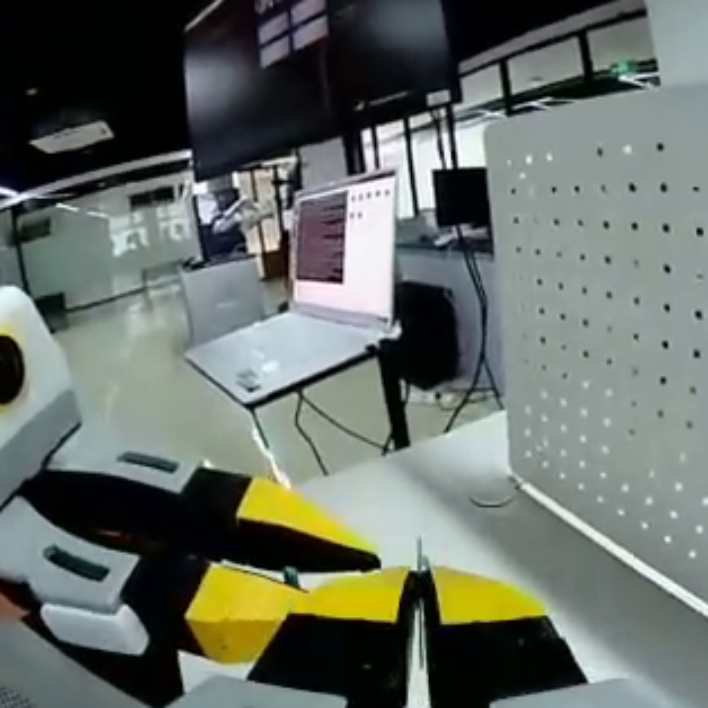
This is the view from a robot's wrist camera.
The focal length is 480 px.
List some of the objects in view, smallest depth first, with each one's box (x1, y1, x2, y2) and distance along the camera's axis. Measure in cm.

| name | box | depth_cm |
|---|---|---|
| small laptop table | [185, 334, 410, 451] | 74.1 |
| open laptop | [185, 171, 397, 406] | 79.3 |
| black computer monitor | [433, 167, 492, 228] | 277.8 |

